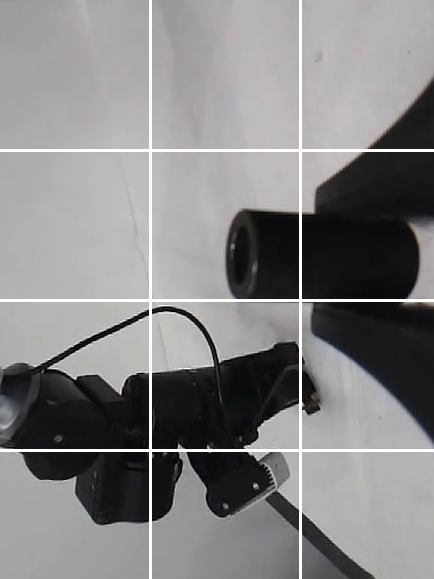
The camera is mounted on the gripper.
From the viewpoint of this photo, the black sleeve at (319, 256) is 10.4 centimeters away.
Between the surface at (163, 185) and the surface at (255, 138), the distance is 18.4 centimeters.
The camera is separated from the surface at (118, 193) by 70.2 centimeters.
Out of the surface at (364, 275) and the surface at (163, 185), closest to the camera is the surface at (364, 275).
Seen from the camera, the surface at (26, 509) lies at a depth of 73.9 centimeters.
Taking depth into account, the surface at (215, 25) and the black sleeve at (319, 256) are 40.2 centimeters apart.
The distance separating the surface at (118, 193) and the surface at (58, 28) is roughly 19.4 centimeters.
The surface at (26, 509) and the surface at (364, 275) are 74.2 centimeters apart.
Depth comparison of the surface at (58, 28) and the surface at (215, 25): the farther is the surface at (58, 28).
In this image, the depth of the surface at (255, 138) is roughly 46.8 centimeters.
